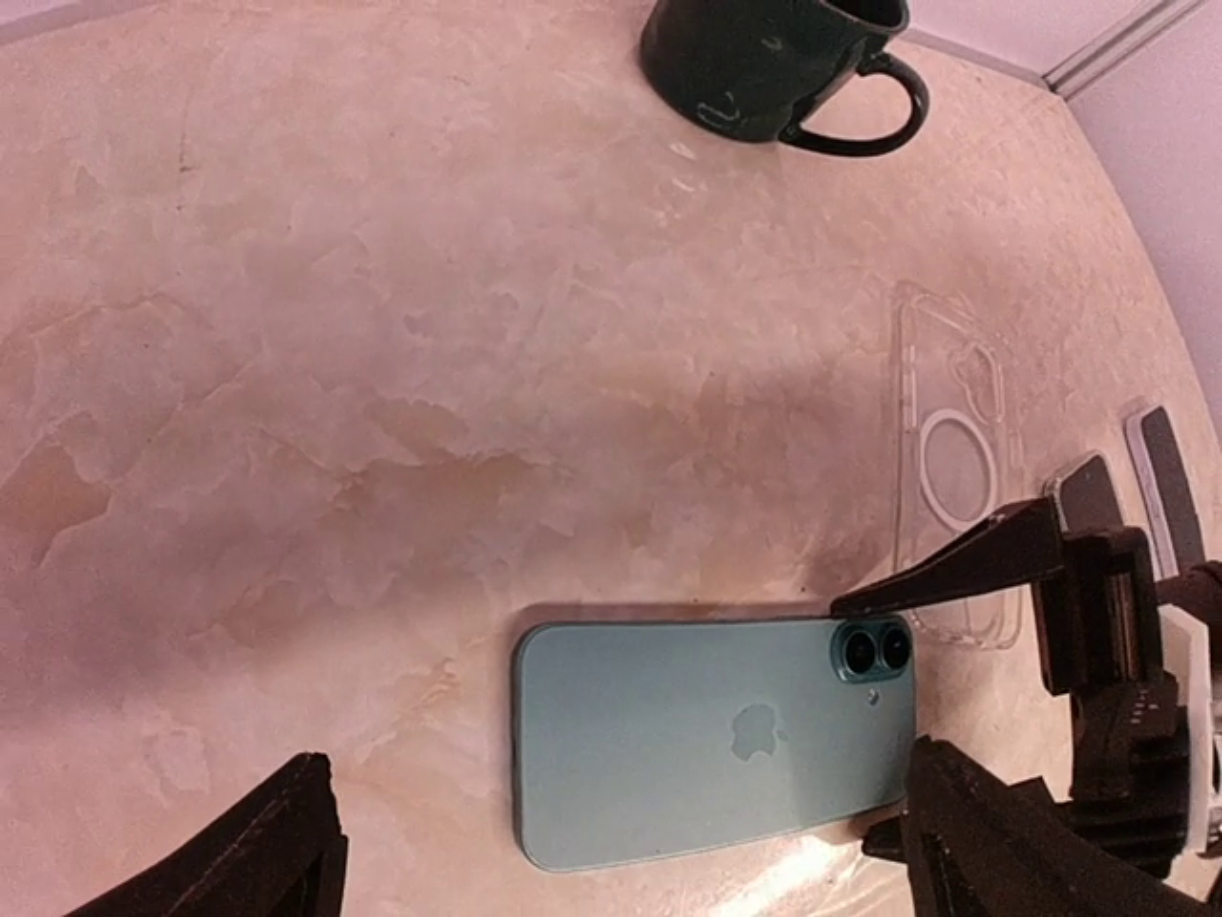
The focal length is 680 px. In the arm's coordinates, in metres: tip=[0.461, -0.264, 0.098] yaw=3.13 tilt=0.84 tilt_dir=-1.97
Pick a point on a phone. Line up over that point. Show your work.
Phone: pixel (669, 740)
Spot straight below the gripper: (497, 739)
Offset right in the picture ≈ 0.048 m
Offset up in the picture ≈ -0.002 m
Picture right, in the arm's axes = (cos(yaw), sin(yaw)) = (cos(3.13), sin(3.13)) = (-1.000, 0.012)
Picture up, in the arm's axes = (-sin(yaw), cos(yaw)) = (-0.012, -1.000)
Move = offset right × picture right + offset up × picture up = 0.048 × (-1.000, 0.012) + (-0.002) × (-0.012, -1.000) = (-0.048, 0.003) m
New position = tip + move = (0.461, -0.264) + (-0.048, 0.003) = (0.413, -0.261) m
Length of the move = √((-0.048)² + 0.003²) = 0.048 m
Lined up before the move (within 0.02 m)? 0.048 ≥ 0.02, so no
